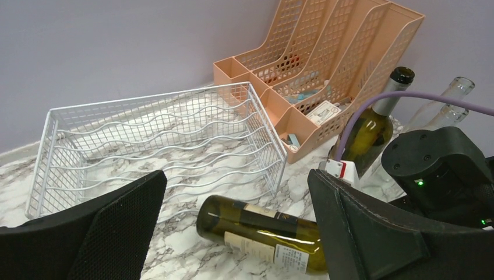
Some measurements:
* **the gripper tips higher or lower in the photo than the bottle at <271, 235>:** Higher.
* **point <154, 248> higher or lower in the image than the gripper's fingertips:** Lower.
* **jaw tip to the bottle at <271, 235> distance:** 0.24 meters.
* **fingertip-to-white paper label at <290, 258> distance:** 0.25 meters.
